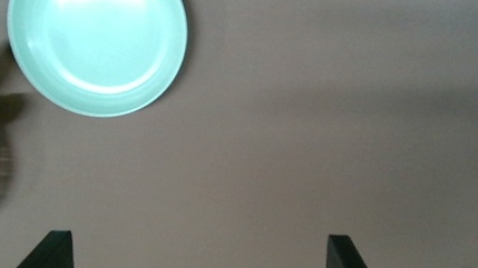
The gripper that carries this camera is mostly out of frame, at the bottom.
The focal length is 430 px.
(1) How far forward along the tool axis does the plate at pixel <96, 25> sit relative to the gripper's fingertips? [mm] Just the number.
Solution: 339
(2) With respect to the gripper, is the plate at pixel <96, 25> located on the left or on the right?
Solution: left
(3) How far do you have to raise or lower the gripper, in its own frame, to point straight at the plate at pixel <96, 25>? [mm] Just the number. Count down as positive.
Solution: -114
